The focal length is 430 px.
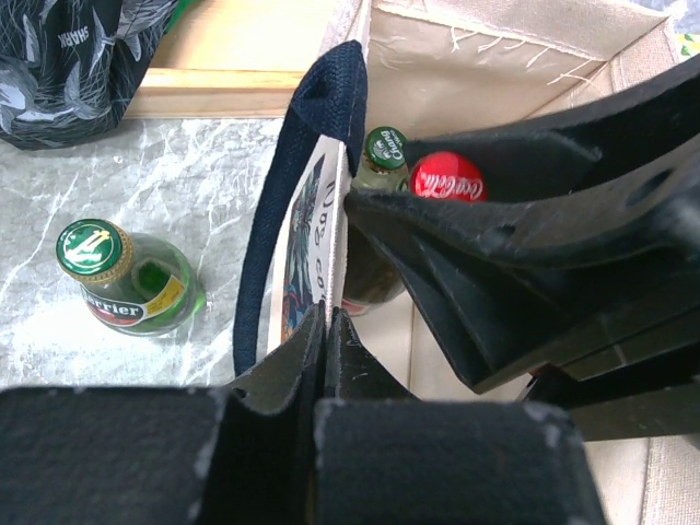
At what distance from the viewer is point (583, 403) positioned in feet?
0.317

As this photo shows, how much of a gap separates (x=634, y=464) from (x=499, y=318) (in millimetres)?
146

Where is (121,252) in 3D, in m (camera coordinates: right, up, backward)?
(-0.098, 0.006, -0.183)

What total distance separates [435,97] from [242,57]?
0.769ft

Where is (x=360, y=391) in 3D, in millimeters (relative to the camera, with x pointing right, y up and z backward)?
(2, -23, -79)

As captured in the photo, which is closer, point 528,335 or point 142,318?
point 528,335

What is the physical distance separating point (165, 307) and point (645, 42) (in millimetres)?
284

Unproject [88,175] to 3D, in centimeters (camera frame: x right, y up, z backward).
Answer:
(-22.0, 7.6, -35.8)

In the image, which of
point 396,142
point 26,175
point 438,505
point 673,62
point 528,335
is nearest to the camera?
point 438,505

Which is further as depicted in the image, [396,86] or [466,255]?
[396,86]

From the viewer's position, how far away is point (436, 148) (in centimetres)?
14.7

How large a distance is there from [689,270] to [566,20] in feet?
0.572

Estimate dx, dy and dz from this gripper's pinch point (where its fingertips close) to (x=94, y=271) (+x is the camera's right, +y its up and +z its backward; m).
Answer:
(-0.101, 0.015, -0.029)

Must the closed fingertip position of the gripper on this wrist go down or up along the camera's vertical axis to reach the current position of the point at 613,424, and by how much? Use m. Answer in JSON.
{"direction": "down", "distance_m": 0.018}

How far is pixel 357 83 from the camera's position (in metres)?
0.142

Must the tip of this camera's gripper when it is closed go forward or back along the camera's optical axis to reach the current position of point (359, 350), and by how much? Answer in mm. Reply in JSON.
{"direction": "back", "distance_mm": 47}

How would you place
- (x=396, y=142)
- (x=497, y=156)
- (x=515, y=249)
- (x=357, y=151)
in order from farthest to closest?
(x=396, y=142)
(x=357, y=151)
(x=497, y=156)
(x=515, y=249)

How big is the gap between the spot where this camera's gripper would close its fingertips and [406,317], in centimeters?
26.3

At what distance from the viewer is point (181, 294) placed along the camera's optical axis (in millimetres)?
267

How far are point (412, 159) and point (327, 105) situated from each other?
0.123 feet

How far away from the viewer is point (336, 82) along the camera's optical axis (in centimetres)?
14.2

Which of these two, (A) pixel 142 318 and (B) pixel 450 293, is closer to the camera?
(B) pixel 450 293

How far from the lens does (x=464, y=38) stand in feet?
0.660

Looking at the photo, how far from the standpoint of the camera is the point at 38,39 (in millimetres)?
291

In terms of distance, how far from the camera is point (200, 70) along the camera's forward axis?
1.136 feet

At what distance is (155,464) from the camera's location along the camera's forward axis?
3.0cm
